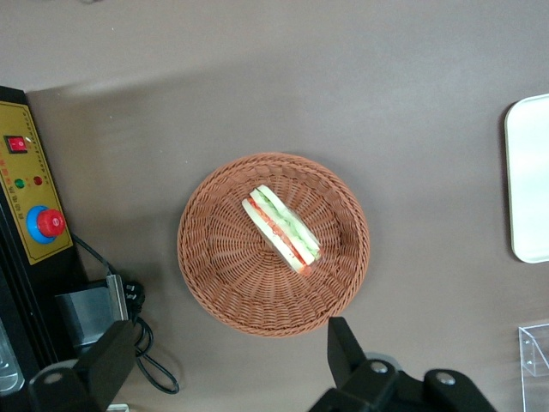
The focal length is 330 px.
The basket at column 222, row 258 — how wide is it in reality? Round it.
That'd be about 29 cm.
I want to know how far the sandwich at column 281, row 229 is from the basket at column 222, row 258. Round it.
Just about 15 cm.
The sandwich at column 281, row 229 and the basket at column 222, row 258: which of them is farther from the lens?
The basket, by depth.
